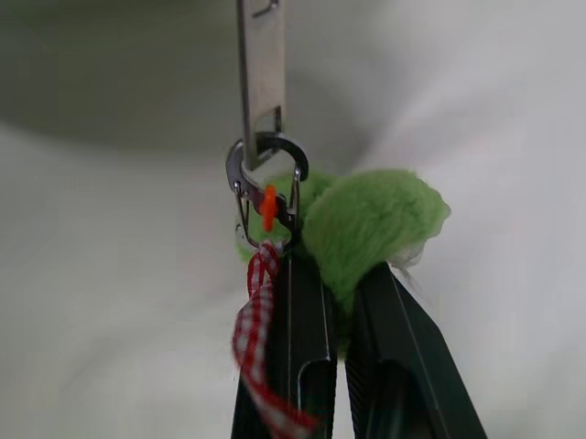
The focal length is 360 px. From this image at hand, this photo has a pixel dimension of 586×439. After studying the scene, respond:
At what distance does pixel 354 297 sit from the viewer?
0.224 feet

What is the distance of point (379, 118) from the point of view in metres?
0.129

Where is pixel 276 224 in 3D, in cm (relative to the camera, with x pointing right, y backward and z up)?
(-0.3, -8.2, -0.1)

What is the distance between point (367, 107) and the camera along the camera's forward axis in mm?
127

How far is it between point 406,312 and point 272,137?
0.153ft

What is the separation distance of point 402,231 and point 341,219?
1.3 cm

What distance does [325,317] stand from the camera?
2.44 inches

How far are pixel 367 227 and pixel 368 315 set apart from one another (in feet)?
0.055

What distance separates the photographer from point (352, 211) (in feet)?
0.232

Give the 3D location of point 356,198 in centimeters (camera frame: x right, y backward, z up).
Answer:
(1.3, -7.2, 0.4)

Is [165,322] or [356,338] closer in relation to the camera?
[356,338]

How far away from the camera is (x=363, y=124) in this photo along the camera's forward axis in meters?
0.126

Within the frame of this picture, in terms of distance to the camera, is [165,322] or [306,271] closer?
[306,271]

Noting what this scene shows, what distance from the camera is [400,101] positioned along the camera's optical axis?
13.3cm

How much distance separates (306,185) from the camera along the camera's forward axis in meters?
0.084

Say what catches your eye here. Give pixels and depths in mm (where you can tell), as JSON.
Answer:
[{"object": "green plush keychain", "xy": [372, 220], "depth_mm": 71}, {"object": "small metal clip", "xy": [266, 188]}, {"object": "red-checked ribbon", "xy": [255, 319]}]
